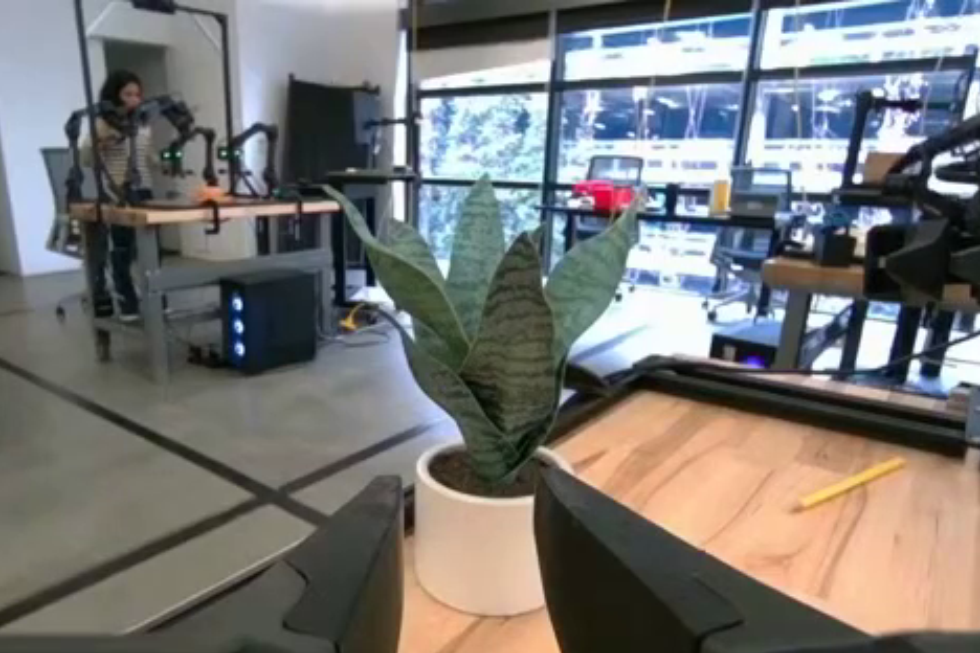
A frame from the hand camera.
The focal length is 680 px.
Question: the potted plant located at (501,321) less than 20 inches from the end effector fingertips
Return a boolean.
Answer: True

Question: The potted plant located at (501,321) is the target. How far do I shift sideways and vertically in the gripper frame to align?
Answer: 1.4 inches right, 1.1 inches down

